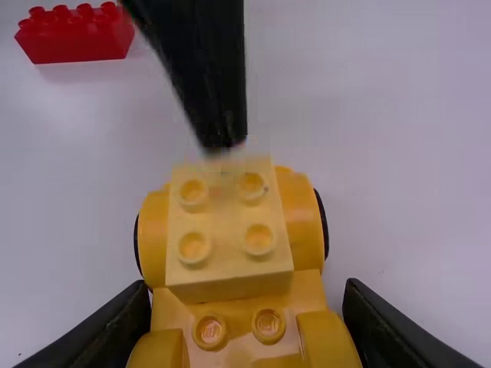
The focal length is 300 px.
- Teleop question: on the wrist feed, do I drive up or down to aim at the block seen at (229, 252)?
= up
